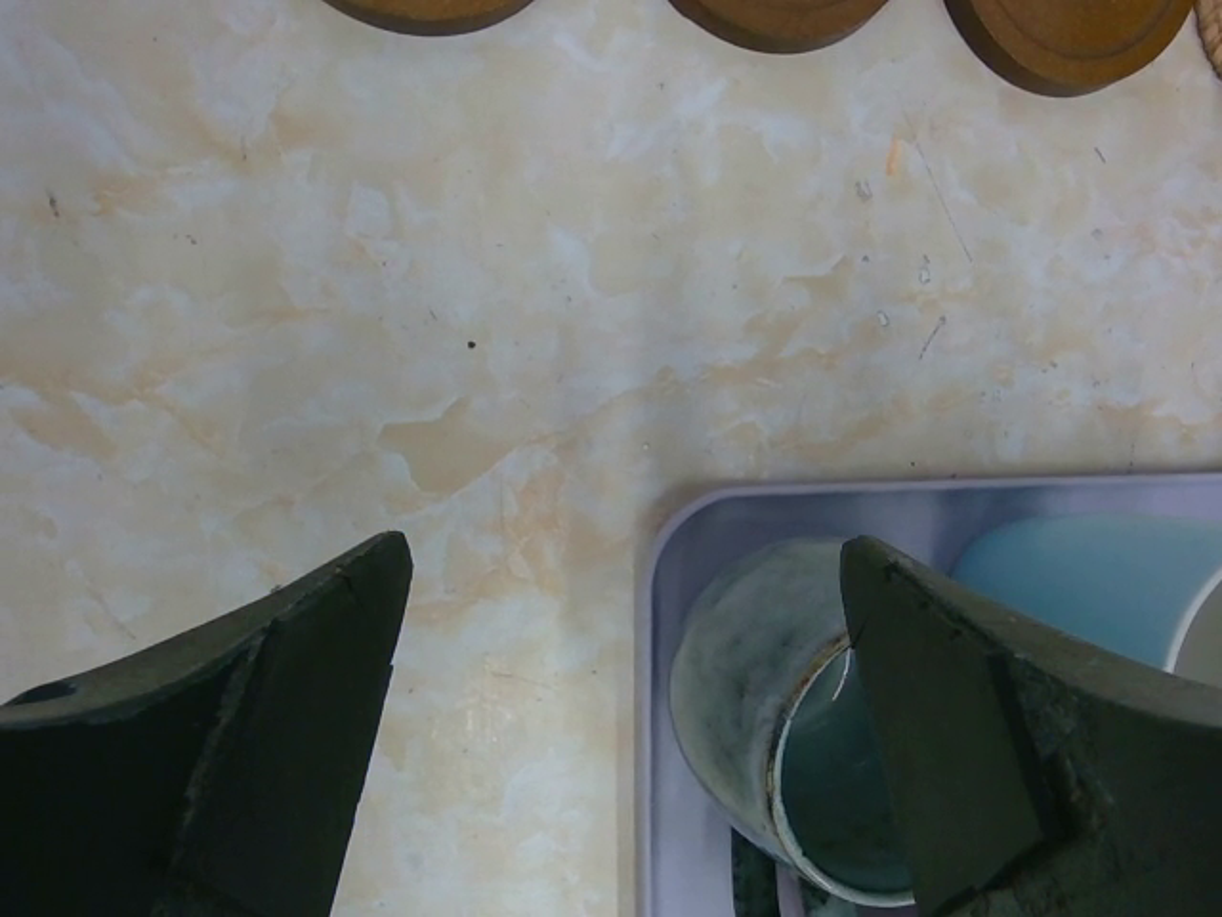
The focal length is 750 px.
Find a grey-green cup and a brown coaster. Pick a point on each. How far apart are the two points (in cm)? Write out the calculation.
Grey-green cup: at (770, 715), depth ≈ 18.3 cm
Brown coaster: at (1051, 46), depth ≈ 27.4 cm
Offset across the image ≈ 24.9 cm
Depth offset = 27.4 - 18.3 = 9.1 cm
Total distance = sqrt(offset across the image^2 + depth offset^2) = sqrt(24.9^2 + 9.1^2) = 26.5 cm
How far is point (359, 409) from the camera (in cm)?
24.1
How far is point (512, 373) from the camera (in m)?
0.25
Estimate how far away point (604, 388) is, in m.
0.26
